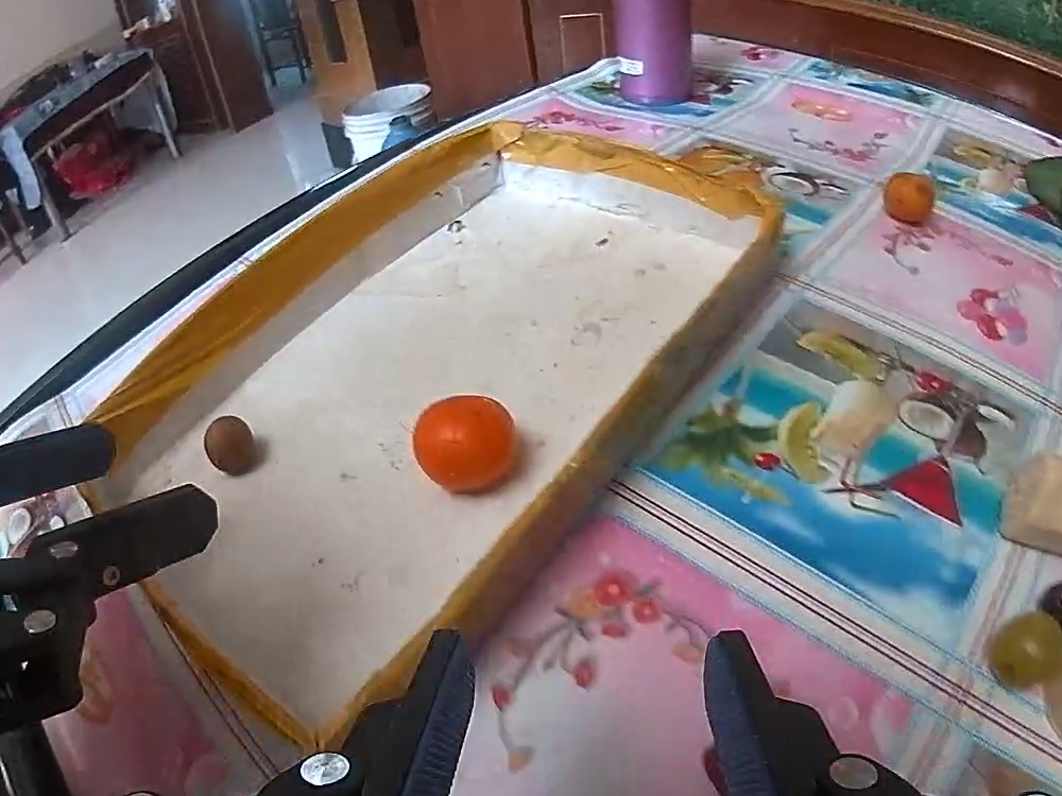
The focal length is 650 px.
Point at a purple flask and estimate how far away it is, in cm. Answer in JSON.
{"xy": [666, 0], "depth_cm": 39.9}
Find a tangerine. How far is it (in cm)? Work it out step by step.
Pixel: (465, 436)
Edges: (412, 444), (516, 444)
Apparent size = 516 - 412 = 104 px
True size ≈ 3.5 cm
Depth = focal length * true size / apparent size = 650 * 3.5 / 104 = 21.9 cm
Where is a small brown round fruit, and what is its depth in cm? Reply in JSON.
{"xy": [228, 442], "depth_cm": 23.2}
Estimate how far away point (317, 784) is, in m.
0.072
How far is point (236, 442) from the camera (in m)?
0.234
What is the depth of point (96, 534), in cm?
11.4
